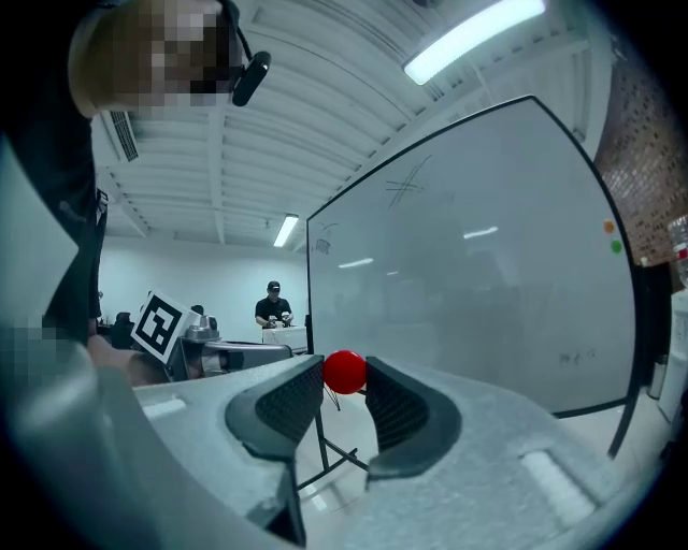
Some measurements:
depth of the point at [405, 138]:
4.3 feet.
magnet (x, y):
[346, 373]
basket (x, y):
Not in the image.
